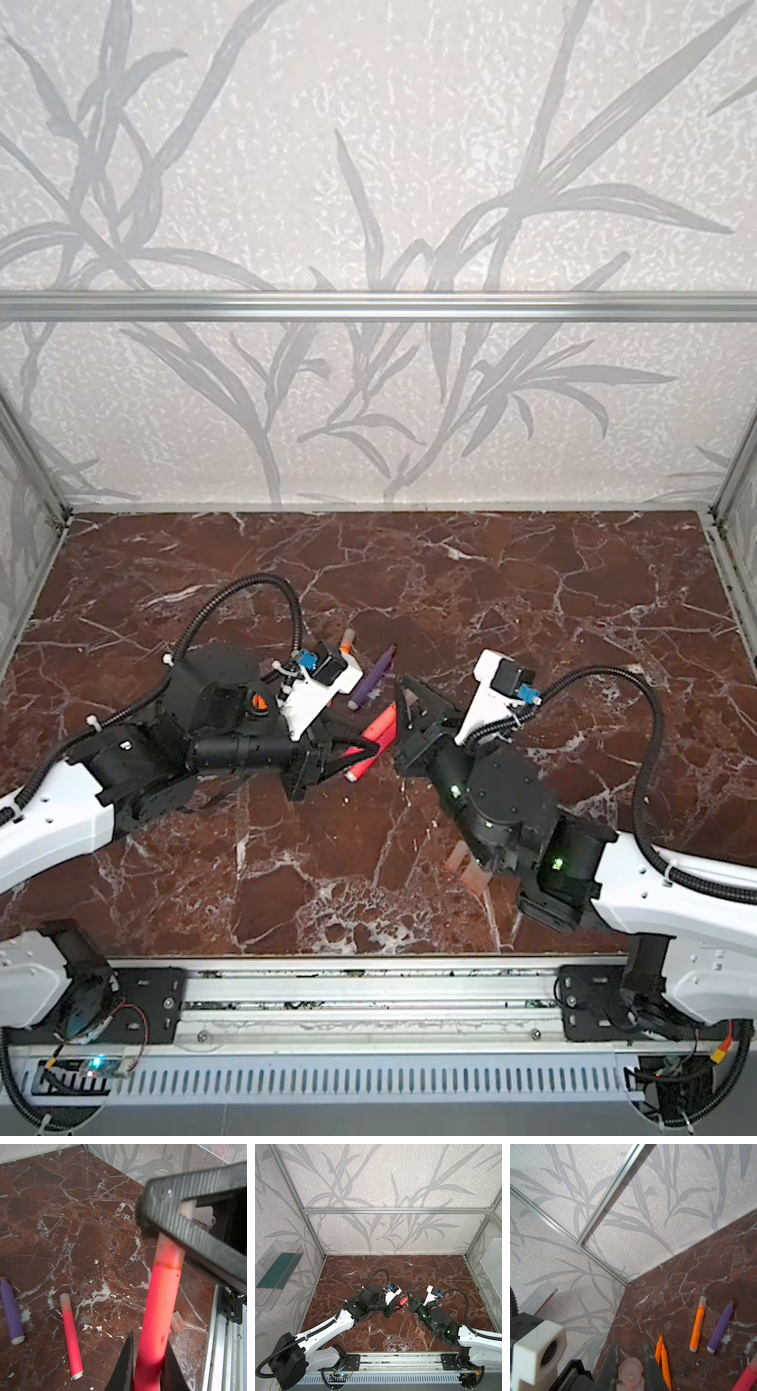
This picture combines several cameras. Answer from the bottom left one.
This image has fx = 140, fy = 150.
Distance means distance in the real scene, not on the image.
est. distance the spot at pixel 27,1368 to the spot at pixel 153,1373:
10 inches
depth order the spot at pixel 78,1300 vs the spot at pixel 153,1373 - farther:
The spot at pixel 78,1300
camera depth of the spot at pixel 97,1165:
23 inches
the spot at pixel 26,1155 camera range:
21 inches
